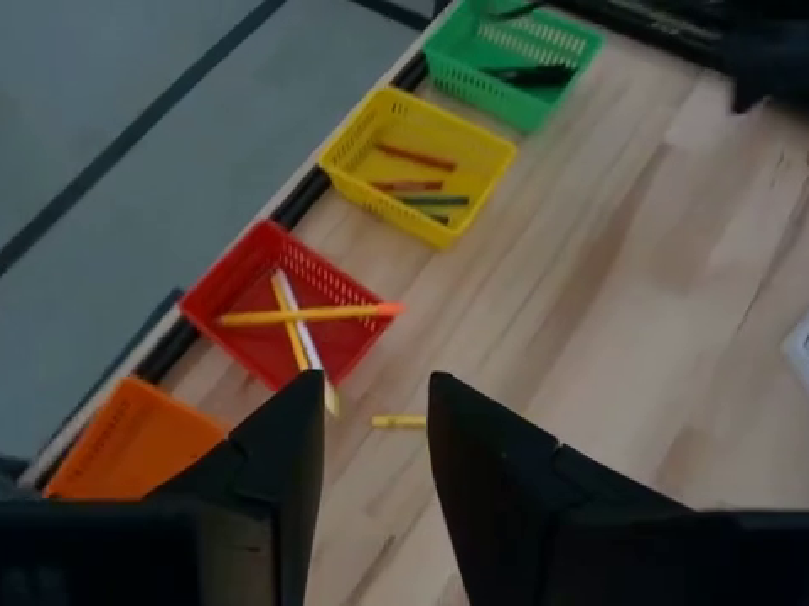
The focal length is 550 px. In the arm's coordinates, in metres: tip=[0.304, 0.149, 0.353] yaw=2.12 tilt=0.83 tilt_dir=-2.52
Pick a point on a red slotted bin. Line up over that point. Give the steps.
Red slotted bin: pixel (233, 292)
Going straight down, the gripper lands at: (388, 542)
Error right in the picture ≈ -0.131 m
Error up in the picture ≈ 0.210 m
Picture right, in the arm's axes = (cos(yaw), sin(yaw)) = (cos(2.12), sin(2.12)) = (-0.522, 0.853)
Picture up, in the arm's axes = (-sin(yaw), cos(yaw)) = (-0.853, -0.522)
Move = error right * picture right + error up * picture up = -0.131 * (-0.522, 0.853) + 0.210 * (-0.853, -0.522) = (-0.111, -0.221) m
New position = tip + move = (0.304, 0.149) + (-0.111, -0.221) = (0.193, -0.072) m
Length of the move = sqrt((-0.111)^2 + (-0.221)^2) = 0.247 m
Lined up already (within 0.02 m)? 0.247 >= 0.02, so no
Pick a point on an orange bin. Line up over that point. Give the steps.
Orange bin: pixel (147, 436)
Going straight down, the gripper lands at: (388, 542)
Error right in the picture ≈ -0.202 m
Error up in the picture ≈ 0.085 m
Picture right, in the arm's axes = (cos(yaw), sin(yaw)) = (cos(2.12), sin(2.12)) = (-0.522, 0.853)
Picture up, in the arm's axes = (-sin(yaw), cos(yaw)) = (-0.853, -0.522)
Move = error right * picture right + error up * picture up = -0.202 * (-0.522, 0.853) + 0.085 * (-0.853, -0.522) = (0.033, -0.217) m
New position = tip + move = (0.304, 0.149) + (0.033, -0.217) = (0.337, -0.068) m
Length of the move = sqrt(0.033^2 + (-0.217)^2) = 0.219 m
Lined up already (within 0.02 m)? 0.219 >= 0.02, so no
